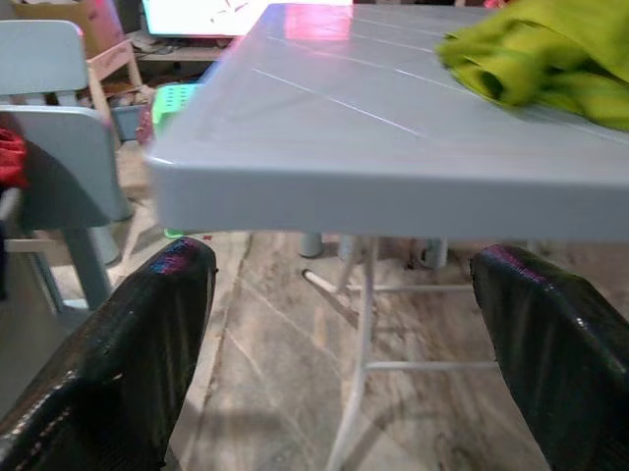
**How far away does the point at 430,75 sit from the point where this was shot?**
13.9 inches, roughly.

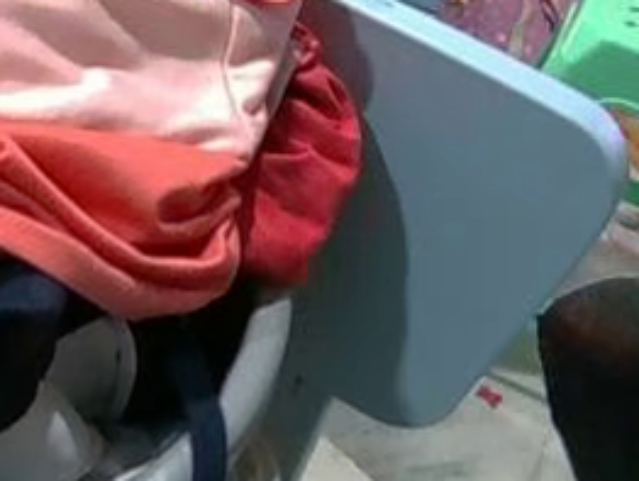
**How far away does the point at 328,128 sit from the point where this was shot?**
15.8 inches, roughly.

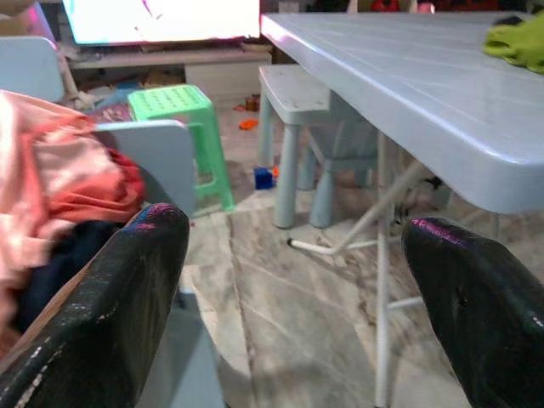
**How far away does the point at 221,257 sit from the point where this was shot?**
46.9 inches, roughly.

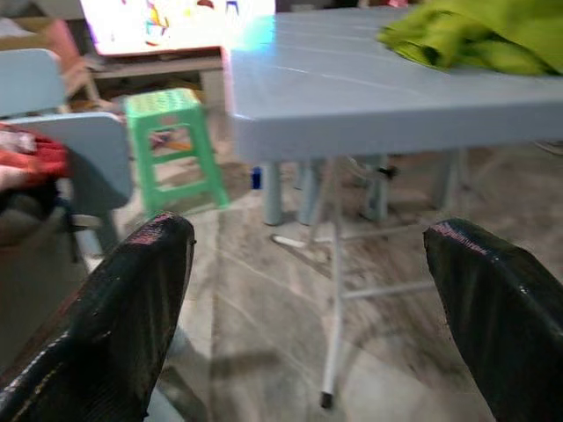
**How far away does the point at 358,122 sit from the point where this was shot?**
11.2 inches, roughly.

